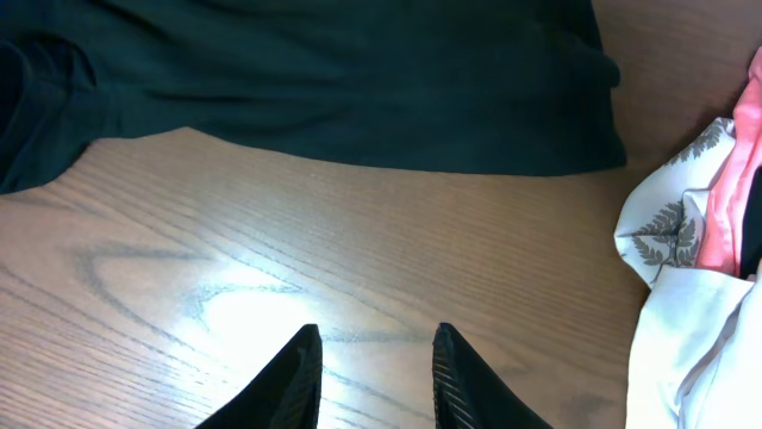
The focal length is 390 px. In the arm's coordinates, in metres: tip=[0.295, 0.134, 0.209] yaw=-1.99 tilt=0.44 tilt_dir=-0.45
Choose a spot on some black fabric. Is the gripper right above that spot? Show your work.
Black fabric: pixel (753, 215)
Where the gripper would land: (374, 258)
Gap right in the image ≈ 0.279 m
Gap up in the image ≈ 0.037 m
Image right, in the arm's axes = (cos(yaw), sin(yaw)) = (cos(-1.99), sin(-1.99)) = (-0.407, -0.913)
Image up, in the arm's axes = (-sin(yaw), cos(yaw)) = (0.913, -0.407)
Move = gap right · image right + gap up · image up = 0.279 · (-0.407, -0.913) + 0.037 · (0.913, -0.407) = (-0.080, -0.270) m
Target = tip + move = (0.295, 0.134) + (-0.080, -0.270) = (0.215, -0.136) m
Length of the move = √((-0.080)² + (-0.270)²) = 0.282 m
Lined up (within 0.02 m)? 0.282 ≥ 0.02, so no
